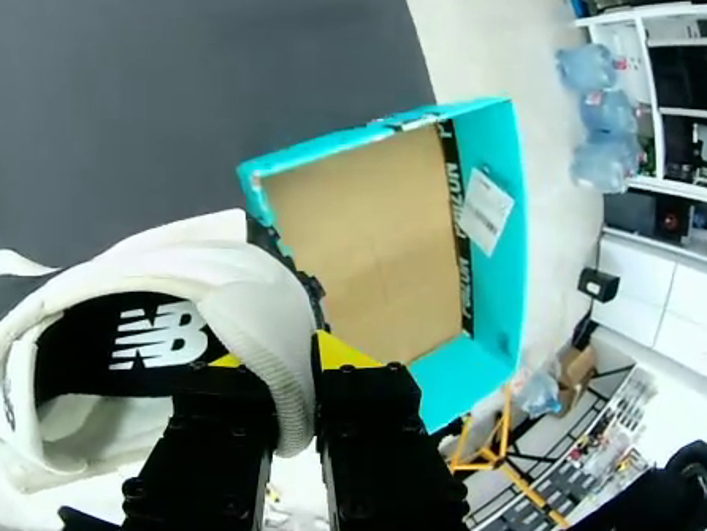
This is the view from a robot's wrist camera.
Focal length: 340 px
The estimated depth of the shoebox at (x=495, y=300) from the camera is 47.7 cm.
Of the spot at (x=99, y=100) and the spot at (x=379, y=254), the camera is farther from the spot at (x=379, y=254).
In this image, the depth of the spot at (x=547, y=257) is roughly 199.6 cm.
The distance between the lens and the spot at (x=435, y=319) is 56.0 cm.
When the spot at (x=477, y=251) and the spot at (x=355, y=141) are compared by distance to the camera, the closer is the spot at (x=355, y=141).
